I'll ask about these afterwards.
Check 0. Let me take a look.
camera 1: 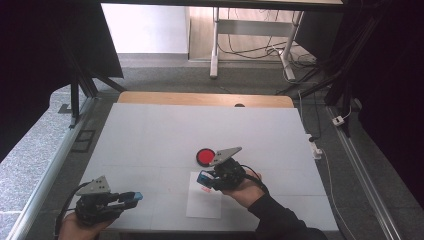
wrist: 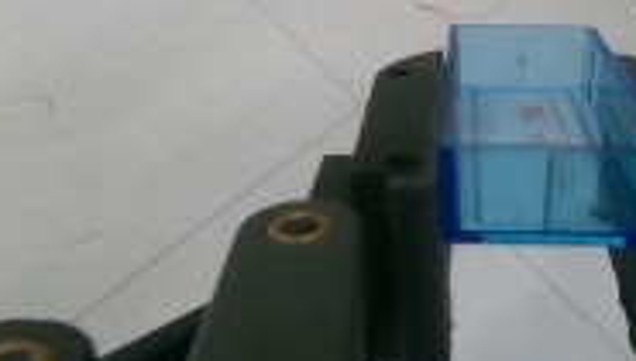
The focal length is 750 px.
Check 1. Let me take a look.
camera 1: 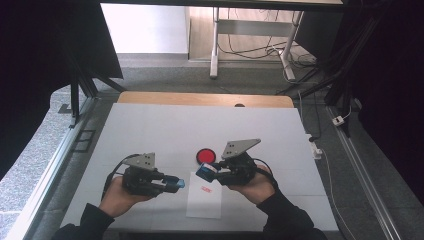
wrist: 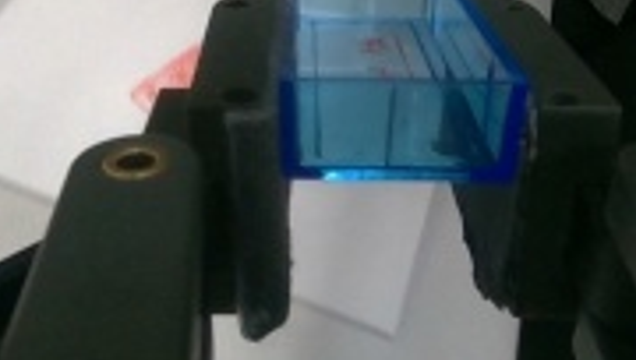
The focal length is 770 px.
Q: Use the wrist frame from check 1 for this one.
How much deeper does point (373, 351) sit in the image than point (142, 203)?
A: 14.5 centimeters
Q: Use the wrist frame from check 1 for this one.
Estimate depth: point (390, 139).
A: 8.7 centimeters
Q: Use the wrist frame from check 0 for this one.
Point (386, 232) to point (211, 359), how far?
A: 2.8 centimeters
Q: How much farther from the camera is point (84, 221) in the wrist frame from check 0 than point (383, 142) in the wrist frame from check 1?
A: 10.2 centimeters
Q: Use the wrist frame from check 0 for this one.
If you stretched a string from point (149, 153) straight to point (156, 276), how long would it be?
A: 3.3 centimeters
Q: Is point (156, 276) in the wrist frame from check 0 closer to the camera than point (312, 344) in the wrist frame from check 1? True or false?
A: true
